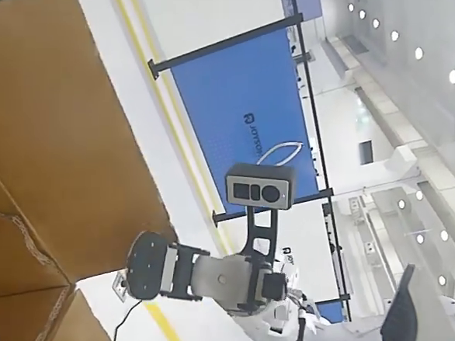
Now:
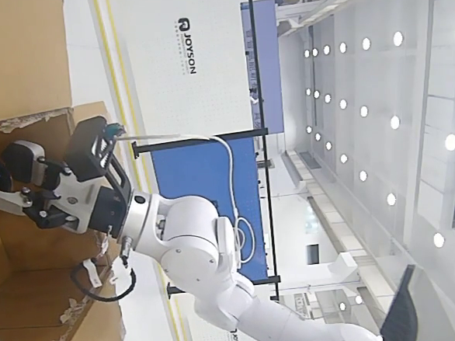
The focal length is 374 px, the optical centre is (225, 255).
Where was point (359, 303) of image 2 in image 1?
[421, 199]
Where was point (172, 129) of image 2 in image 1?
[189, 34]
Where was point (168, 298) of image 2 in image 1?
[215, 226]
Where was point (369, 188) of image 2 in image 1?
[427, 67]
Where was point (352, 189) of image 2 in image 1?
[406, 72]
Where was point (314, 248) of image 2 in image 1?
[367, 145]
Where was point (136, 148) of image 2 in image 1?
[153, 67]
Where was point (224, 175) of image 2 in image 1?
[257, 80]
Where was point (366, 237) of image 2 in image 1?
[426, 125]
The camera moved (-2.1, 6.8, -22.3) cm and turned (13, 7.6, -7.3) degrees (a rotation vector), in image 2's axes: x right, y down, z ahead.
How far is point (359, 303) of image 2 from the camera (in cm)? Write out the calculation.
In image 1: (421, 199)
Lens distortion: small
With the camera's turn undone = (421, 199) rotated by (-13, -7.6, 7.3) degrees = (361, 306)
Shift in y = 306 - 303 = 3 px, too small to triangulate
Estimated depth ≈ 739.1 cm
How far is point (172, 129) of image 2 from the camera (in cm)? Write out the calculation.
In image 1: (189, 34)
Lens distortion: small
With the camera's turn undone = (189, 34) rotated by (-13, -7.6, 7.3) degrees = (165, 128)
Shift in x = 165 - 172 = -7 px, too small to triangulate
Estimated depth ≈ 295.9 cm
